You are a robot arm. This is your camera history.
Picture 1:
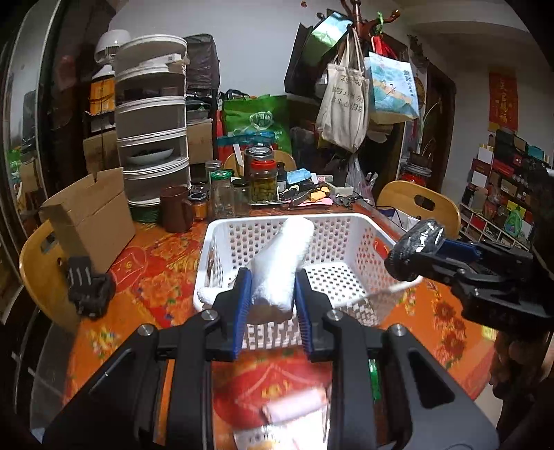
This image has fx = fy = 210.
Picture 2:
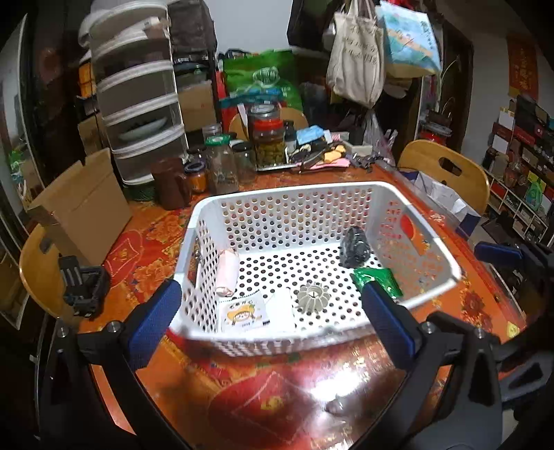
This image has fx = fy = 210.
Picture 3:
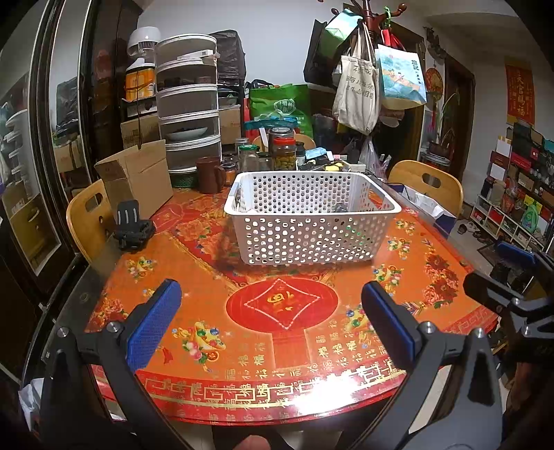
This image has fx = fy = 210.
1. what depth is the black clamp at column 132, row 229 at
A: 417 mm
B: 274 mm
A
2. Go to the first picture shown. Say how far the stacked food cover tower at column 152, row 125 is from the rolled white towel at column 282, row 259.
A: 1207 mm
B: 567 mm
B
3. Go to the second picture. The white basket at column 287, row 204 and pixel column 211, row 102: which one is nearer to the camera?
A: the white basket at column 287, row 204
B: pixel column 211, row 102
A
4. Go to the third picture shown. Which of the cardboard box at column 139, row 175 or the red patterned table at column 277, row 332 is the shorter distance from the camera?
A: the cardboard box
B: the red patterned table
B
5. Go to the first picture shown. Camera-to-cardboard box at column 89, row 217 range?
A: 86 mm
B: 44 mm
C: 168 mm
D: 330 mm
D
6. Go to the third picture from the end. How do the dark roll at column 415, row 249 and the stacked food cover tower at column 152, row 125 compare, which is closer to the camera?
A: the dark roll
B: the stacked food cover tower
A
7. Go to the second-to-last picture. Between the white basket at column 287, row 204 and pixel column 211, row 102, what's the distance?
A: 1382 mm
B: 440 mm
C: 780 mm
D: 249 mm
C
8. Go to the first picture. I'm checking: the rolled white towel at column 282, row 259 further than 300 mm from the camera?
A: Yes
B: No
B
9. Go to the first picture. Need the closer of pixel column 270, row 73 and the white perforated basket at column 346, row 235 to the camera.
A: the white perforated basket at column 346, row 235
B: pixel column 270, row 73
A
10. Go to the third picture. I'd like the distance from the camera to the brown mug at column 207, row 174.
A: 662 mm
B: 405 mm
A
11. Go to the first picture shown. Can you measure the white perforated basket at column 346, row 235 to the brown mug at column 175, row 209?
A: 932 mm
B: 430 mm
B
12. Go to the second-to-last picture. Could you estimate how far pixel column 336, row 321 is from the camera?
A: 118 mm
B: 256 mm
B
